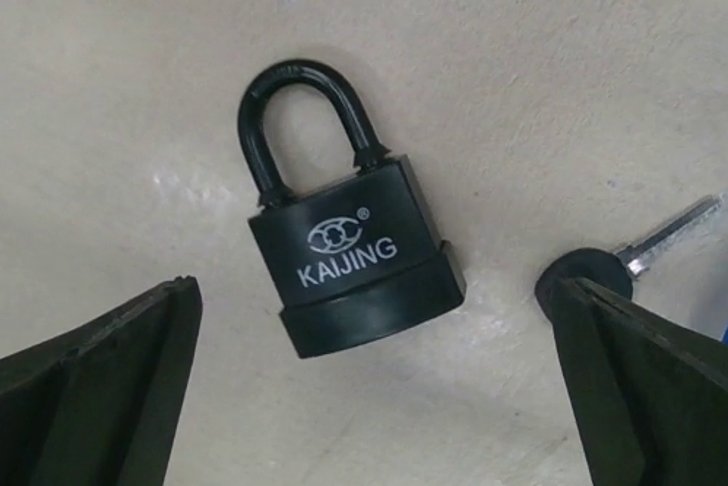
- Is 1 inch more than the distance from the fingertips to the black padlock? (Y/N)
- N.
